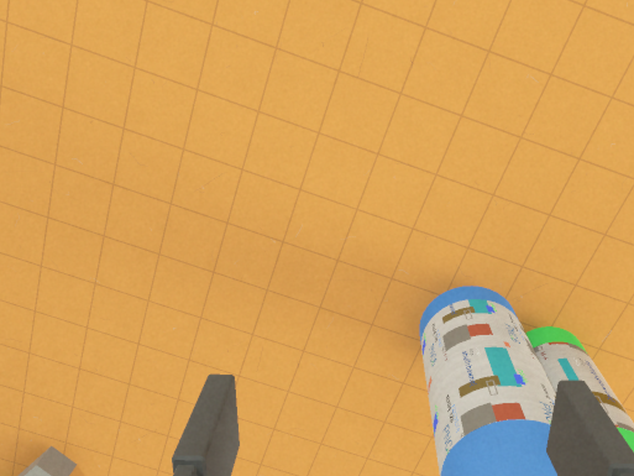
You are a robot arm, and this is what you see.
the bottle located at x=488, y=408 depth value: 0.19 m
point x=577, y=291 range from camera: 0.27 m
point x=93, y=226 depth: 0.29 m
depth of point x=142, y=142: 0.26 m
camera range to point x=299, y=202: 0.27 m
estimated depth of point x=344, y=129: 0.25 m
